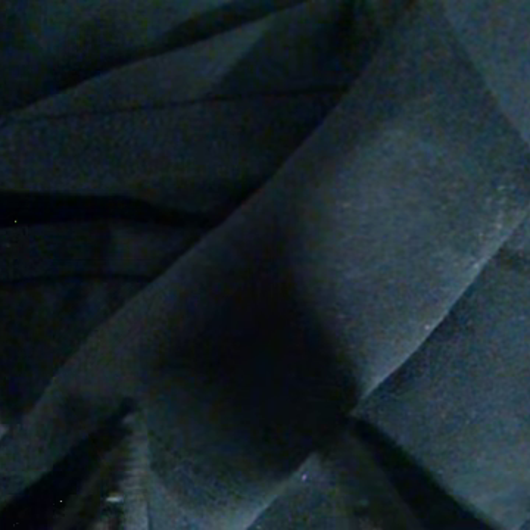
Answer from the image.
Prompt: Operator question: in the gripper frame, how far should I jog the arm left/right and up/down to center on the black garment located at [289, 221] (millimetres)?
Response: The gripper should go 10 millimetres to the right and 39 millimetres up.

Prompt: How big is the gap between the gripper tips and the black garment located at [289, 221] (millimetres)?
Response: 44 millimetres, roughly.

